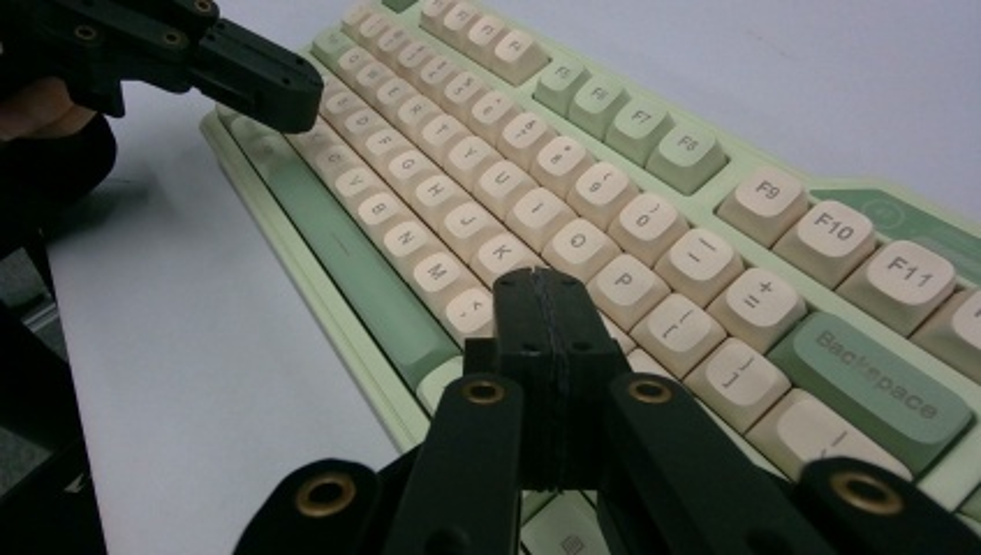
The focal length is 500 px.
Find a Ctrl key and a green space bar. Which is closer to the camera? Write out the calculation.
Ctrl key: pixel (561, 533), depth ≈ 11.3 cm
Green space bar: pixel (417, 345), depth ≈ 14.8 cm
Depths: 11.3 < 14.8
Closer to the camera: Ctrl key
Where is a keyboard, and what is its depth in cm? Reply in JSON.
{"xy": [489, 160], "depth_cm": 17.9}
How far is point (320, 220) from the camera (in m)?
0.184
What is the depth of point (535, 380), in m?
0.077
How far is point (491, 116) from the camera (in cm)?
18.7
